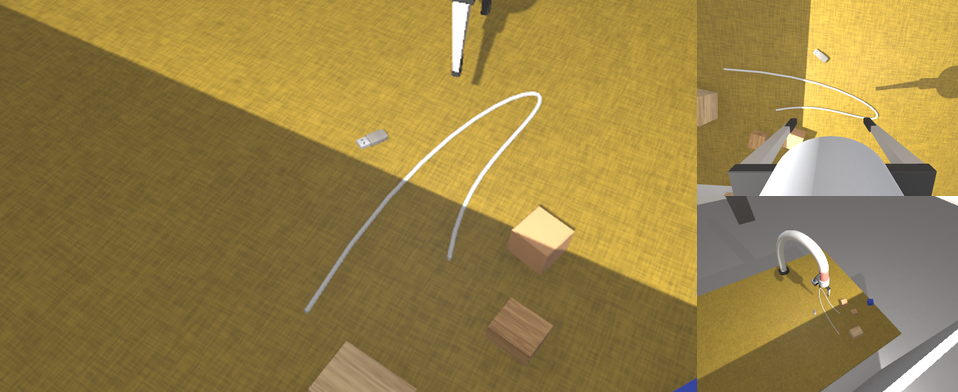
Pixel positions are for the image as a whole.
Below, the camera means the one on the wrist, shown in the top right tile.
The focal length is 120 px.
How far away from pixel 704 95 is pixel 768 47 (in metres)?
0.17

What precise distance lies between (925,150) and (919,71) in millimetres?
237

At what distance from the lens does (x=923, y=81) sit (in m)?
0.30

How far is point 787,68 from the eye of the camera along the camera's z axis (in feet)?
0.92

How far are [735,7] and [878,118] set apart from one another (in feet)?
1.38

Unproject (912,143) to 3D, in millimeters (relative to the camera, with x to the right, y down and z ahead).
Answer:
(249, 132, 342)

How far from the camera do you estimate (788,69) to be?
28.3cm

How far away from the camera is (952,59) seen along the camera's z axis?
0.29 meters

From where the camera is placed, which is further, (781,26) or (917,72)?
(917,72)

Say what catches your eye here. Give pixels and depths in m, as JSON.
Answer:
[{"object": "USB stick", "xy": [820, 55], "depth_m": 0.270}, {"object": "block", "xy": [794, 138], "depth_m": 0.289}]

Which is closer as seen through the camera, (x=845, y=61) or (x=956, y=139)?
(x=845, y=61)

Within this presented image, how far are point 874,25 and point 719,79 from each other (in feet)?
1.26

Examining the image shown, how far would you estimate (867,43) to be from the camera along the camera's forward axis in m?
0.27

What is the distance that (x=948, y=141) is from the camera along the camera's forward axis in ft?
1.13

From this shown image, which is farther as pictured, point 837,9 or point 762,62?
point 762,62

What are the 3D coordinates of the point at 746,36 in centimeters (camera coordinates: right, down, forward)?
(-18.1, -13.6, 26.3)

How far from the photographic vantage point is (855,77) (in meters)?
0.29

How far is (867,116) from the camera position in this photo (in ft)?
1.04
